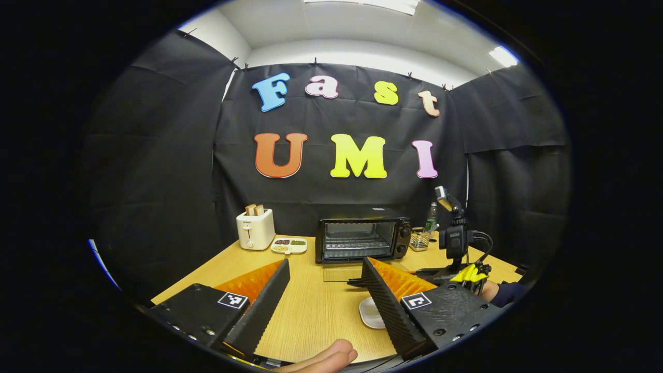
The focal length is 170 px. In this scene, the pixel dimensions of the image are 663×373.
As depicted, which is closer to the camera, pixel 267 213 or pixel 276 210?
pixel 267 213

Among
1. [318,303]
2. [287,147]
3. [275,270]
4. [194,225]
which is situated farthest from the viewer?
[287,147]

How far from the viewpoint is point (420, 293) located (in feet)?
0.22

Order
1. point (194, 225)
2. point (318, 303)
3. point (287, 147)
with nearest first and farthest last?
point (318, 303) < point (194, 225) < point (287, 147)

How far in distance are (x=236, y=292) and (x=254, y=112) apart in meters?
1.07

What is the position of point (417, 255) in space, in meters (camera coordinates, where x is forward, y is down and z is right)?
(0.556, 0.298, 0.357)

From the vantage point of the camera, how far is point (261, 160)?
2.860 ft

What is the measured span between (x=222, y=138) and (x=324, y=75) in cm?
84.5

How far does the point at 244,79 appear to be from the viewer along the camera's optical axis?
778 millimetres

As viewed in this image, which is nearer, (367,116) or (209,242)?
(209,242)

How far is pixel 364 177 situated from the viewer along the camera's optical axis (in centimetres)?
94.8

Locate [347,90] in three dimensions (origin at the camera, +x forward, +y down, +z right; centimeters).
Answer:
(93.7, -77.2, 12.7)

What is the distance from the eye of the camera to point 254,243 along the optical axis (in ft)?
1.89

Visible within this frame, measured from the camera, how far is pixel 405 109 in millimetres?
921

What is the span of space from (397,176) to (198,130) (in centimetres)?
116.8

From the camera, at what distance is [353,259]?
52.7 cm

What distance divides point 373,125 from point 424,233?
0.78 meters

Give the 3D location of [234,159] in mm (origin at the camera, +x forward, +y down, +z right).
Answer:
(818, -197, -536)

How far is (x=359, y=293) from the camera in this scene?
0.36m

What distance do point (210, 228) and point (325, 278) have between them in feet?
2.41

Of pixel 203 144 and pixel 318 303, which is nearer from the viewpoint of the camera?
pixel 318 303

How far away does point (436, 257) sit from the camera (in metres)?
0.51

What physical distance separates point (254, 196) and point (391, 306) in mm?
915
